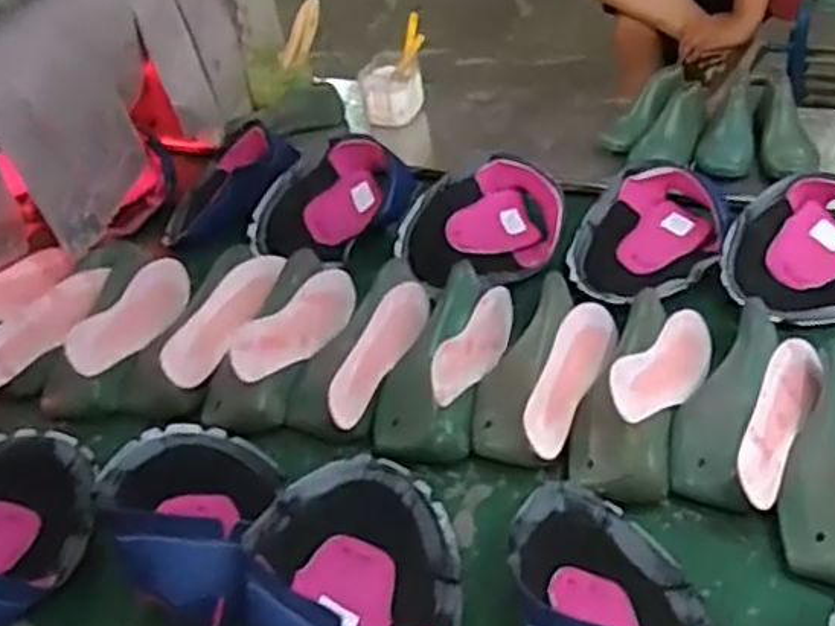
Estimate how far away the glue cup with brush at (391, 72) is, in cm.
127.8
